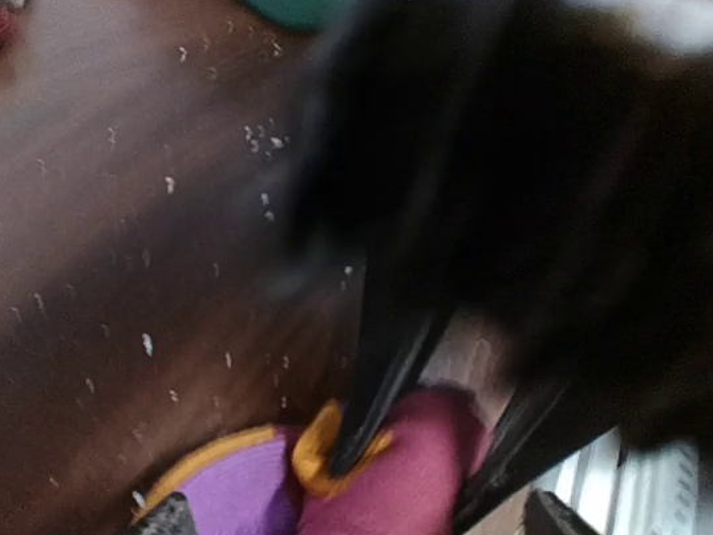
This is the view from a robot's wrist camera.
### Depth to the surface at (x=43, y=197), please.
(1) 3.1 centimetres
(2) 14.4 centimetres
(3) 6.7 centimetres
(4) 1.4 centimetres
2

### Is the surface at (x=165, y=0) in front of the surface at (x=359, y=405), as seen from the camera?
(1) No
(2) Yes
1

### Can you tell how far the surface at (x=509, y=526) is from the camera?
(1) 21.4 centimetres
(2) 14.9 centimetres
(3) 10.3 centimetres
2

